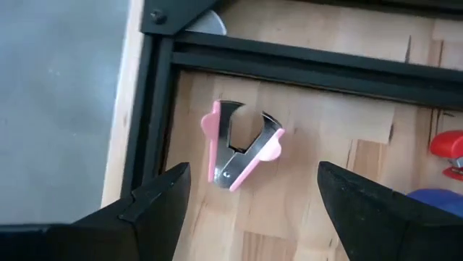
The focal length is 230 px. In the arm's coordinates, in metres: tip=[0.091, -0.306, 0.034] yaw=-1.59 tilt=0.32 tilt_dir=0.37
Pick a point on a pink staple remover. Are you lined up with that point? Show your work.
Pink staple remover: at (227, 165)
Where the gripper would land: (260, 159)
Gap right in the image ≈ -0.020 m
Gap up in the image ≈ -0.005 m
Image right, in the arm's axes = (cos(yaw), sin(yaw)) = (cos(-1.59), sin(-1.59)) = (-0.019, -1.000)
Image up, in the arm's axes = (-sin(yaw), cos(yaw)) = (1.000, -0.019)
Move = gap right * image right + gap up * image up = -0.020 * (-0.019, -1.000) + (-0.005) * (1.000, -0.019) = (-0.005, 0.020) m
New position = tip + move = (0.091, -0.306) + (-0.005, 0.020) = (0.086, -0.286) m
Length of the move = sqrt((-0.005)^2 + 0.020^2) = 0.021 m
Lined up (within 0.02 m)? 0.021 >= 0.02, so no
